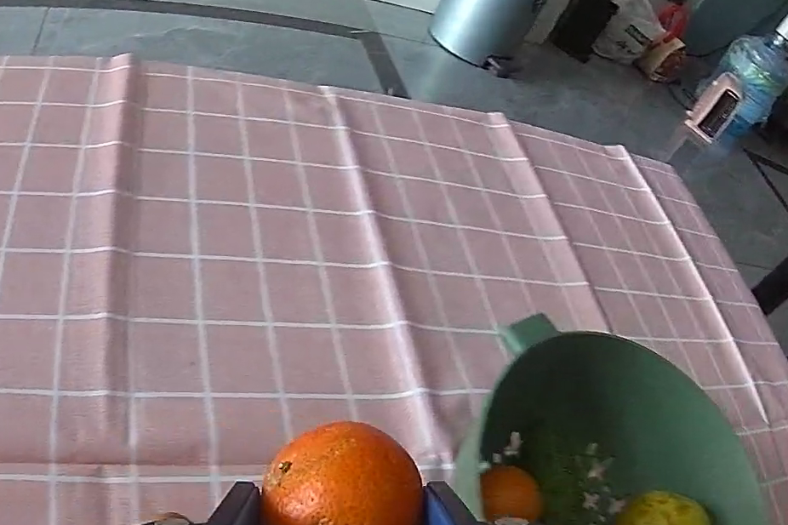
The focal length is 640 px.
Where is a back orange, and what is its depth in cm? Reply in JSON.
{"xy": [341, 491], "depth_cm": 13.4}
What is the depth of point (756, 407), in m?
0.47
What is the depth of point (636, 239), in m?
0.54
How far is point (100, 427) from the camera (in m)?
0.28
